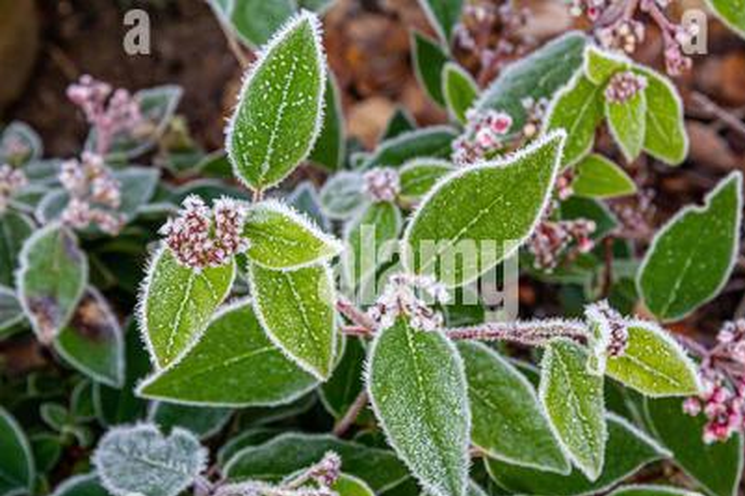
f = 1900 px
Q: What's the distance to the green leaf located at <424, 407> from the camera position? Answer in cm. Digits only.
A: 54.5
